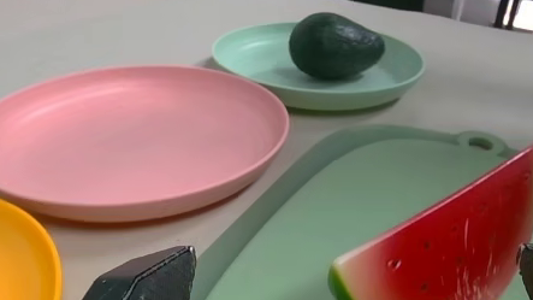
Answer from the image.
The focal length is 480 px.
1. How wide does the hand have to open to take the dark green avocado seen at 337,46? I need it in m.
0.073
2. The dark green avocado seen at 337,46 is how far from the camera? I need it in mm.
389
